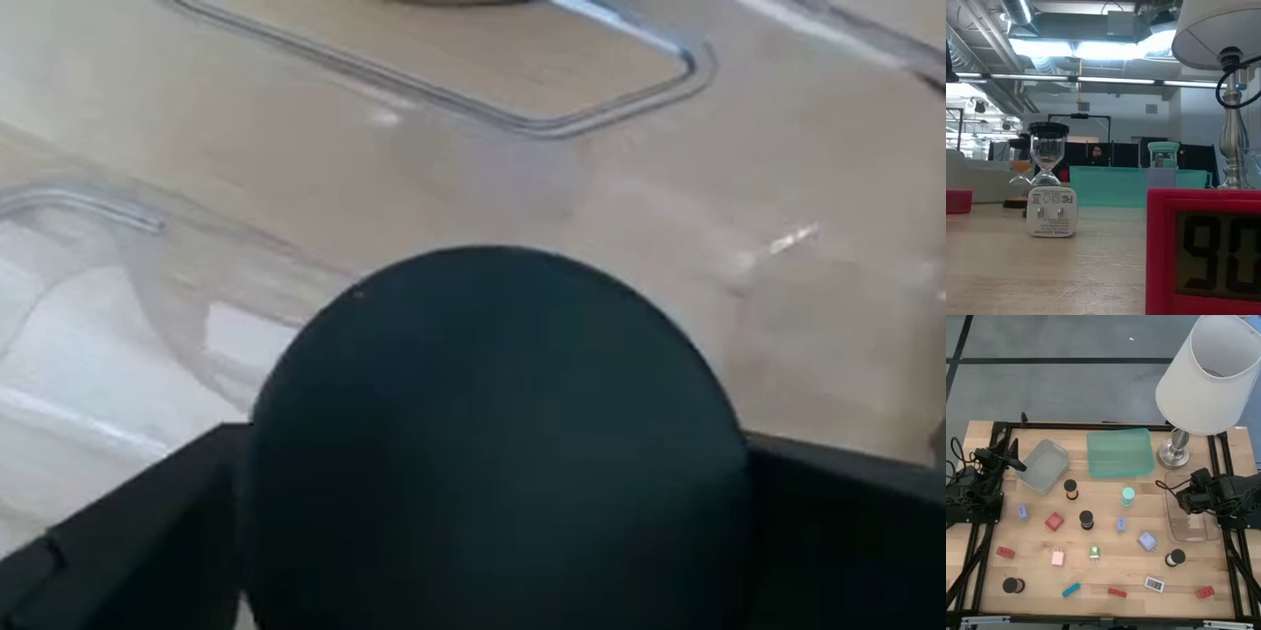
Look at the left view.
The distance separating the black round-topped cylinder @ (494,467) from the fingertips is 3 cm.
